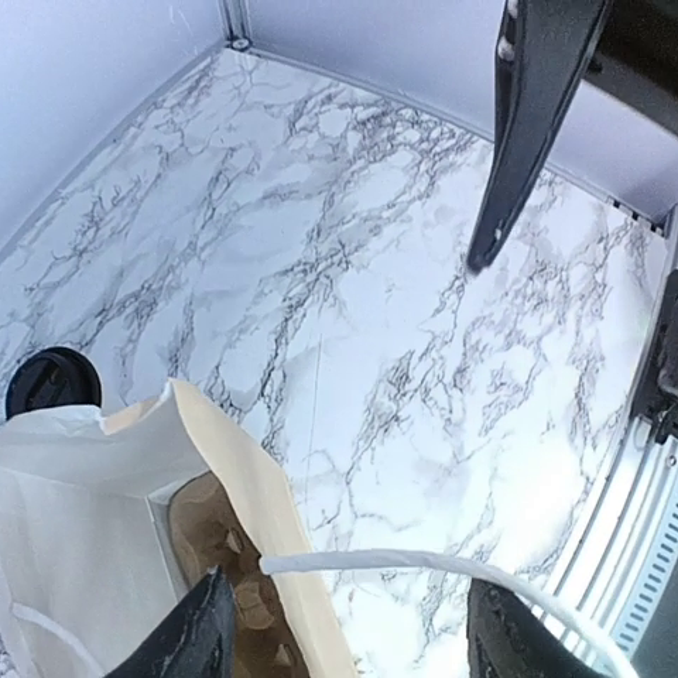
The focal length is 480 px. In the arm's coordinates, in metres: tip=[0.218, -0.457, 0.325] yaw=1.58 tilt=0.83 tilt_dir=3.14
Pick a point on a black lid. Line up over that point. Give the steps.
Black lid: at (58, 375)
Spot straight below the gripper: (349, 555)
Gap right in the picture ≈ -0.214 m
Gap up in the picture ≈ 0.120 m
Picture right, in the arm's axes = (cos(yaw), sin(yaw)) = (cos(1.58), sin(1.58)) = (-0.009, 1.000)
Picture up, in the arm's axes = (-sin(yaw), cos(yaw)) = (-1.000, -0.009)
Move = gap right × picture right + gap up × picture up = -0.214 × (-0.009, 1.000) + 0.120 × (-1.000, -0.009) = (-0.118, -0.215) m
Target = tip + move = (0.218, -0.457) + (-0.118, -0.215) = (0.100, -0.672) m
Length of the move = √((-0.118)² + (-0.215)²) = 0.245 m
Already lined up (within 0.02 m)? 0.245 ≥ 0.02, so no
